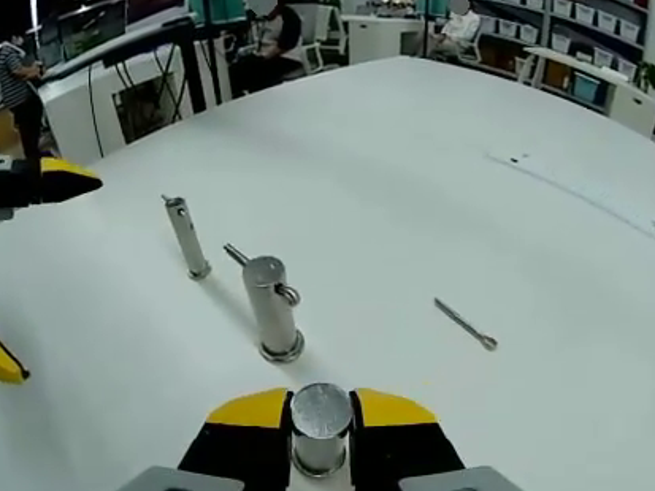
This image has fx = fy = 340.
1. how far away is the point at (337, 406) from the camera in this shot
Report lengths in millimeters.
about 100 mm
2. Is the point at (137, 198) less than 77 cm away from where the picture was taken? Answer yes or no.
yes
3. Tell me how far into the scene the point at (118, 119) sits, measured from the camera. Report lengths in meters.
about 1.542 m
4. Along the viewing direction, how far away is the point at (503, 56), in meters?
about 3.708 m
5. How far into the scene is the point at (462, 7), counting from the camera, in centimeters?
about 285.8 cm
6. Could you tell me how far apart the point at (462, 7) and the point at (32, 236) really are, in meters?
about 4.173 m
